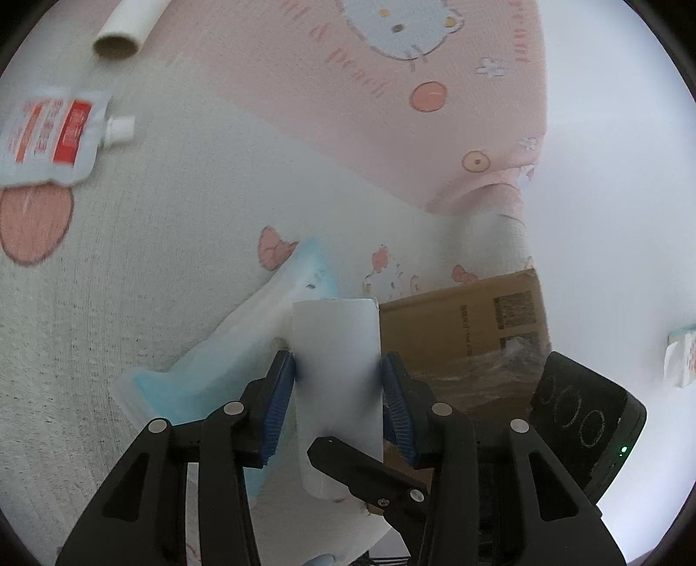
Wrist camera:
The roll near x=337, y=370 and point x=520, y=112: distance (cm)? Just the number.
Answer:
57.3
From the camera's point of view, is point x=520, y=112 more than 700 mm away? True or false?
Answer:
false
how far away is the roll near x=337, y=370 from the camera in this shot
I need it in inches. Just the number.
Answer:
4.4
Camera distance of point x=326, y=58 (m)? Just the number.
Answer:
0.223
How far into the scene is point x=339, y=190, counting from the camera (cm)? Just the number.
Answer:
32.1
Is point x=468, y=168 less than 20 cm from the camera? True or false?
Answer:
false
